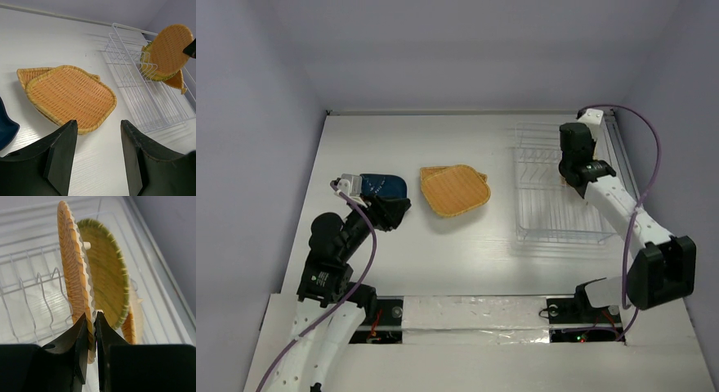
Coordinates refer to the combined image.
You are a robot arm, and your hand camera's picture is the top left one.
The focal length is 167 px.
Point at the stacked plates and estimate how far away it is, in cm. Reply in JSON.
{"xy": [69, 95], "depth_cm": 39.5}
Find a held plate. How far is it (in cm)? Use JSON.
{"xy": [169, 46], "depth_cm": 61.1}
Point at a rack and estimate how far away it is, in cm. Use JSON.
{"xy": [150, 102], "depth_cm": 64.7}
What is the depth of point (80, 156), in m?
0.398
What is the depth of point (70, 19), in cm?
67.8
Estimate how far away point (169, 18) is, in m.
0.863
